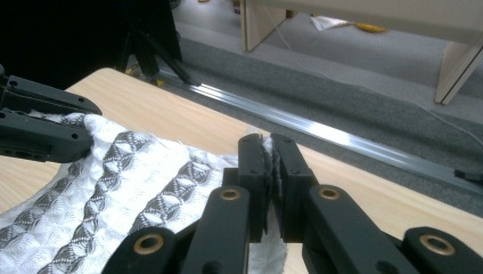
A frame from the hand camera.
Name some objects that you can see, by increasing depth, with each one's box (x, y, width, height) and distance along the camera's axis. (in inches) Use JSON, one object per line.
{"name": "metal rail", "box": [161, 71, 322, 124], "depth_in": 42.6}
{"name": "black tripod", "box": [116, 0, 83, 86], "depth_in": 53.4}
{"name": "yellow object", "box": [354, 23, 33, 10], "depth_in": 70.2}

